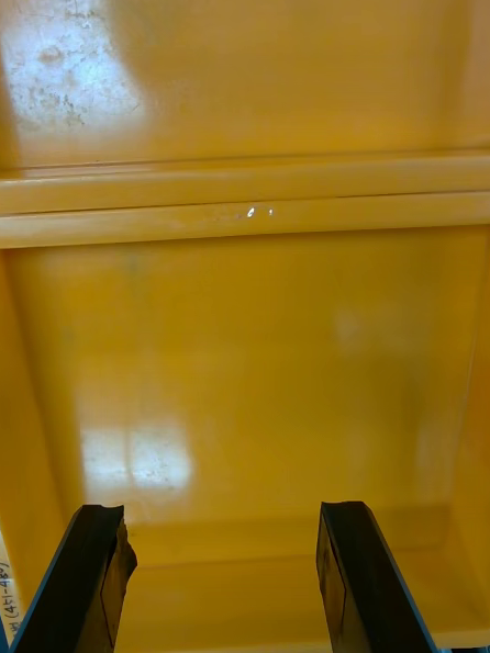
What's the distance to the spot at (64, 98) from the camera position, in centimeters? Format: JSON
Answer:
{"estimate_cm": 22.9}
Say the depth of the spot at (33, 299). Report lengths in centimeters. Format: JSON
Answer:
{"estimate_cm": 26.6}
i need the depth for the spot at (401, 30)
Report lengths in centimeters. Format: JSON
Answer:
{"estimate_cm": 22.9}
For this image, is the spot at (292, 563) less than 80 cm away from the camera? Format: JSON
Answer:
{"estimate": true}
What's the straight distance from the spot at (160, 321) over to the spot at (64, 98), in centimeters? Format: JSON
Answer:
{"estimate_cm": 13.9}
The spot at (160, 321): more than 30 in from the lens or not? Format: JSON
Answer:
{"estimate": false}
